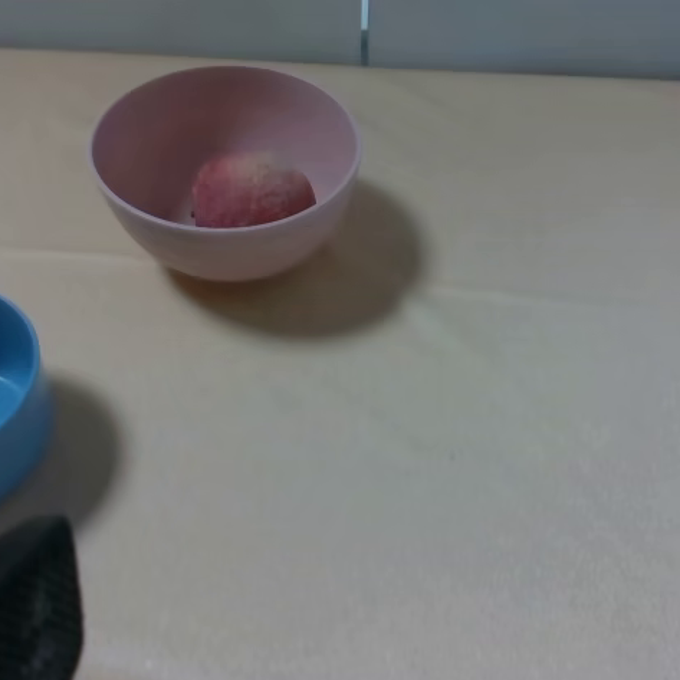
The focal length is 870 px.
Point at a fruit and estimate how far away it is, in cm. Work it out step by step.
Pixel: (252, 191)
Opposite edges: (191, 195), (311, 184)
Apparent size = sqrt((311 - 191)^2 + (195 - 184)^2) = 121 px
Actual size: about 6.7 cm
Depth = focal length * actual size / apparent size = 870 * 6.7 / 121 = 48.2 cm
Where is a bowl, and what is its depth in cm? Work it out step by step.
Pixel: (153, 130)
Opposite edges: (94, 133), (347, 206)
Apparent size = sqrt((347 - 94)^2 + (206 - 133)^2) = 263 px
Actual size: about 14.8 cm
Depth = focal length * actual size / apparent size = 870 * 14.8 / 263 = 49.0 cm
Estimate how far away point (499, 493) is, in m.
0.432
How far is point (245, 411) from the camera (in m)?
0.457
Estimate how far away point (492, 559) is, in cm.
40.8
